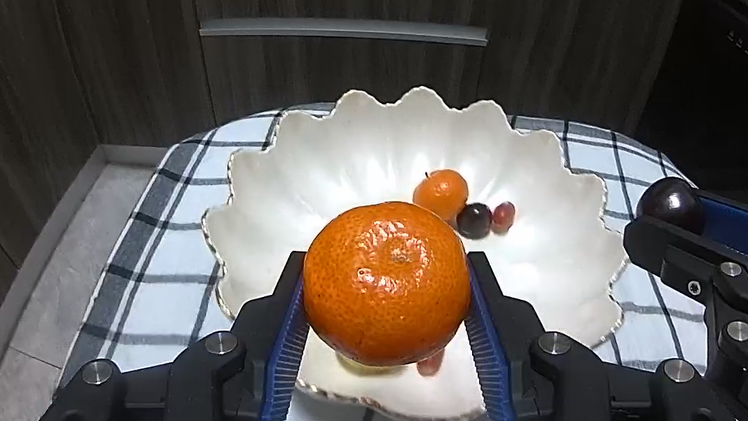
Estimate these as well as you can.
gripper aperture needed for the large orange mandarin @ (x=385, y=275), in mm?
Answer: 41 mm
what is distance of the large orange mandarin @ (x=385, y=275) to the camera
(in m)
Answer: 0.096 m
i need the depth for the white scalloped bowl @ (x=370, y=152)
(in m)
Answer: 0.377 m
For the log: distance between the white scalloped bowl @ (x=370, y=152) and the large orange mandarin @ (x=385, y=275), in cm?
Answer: 28.3 cm
